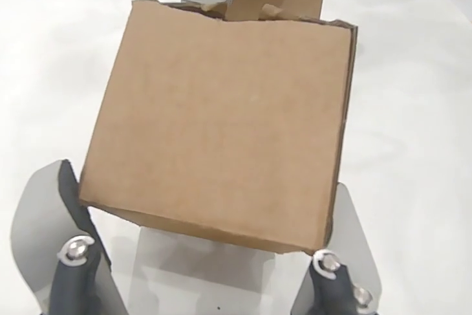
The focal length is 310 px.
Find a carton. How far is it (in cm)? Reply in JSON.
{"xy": [220, 121], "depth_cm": 10.4}
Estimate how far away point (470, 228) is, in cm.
18.3
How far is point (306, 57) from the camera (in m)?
0.107
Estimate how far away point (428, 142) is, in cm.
22.1
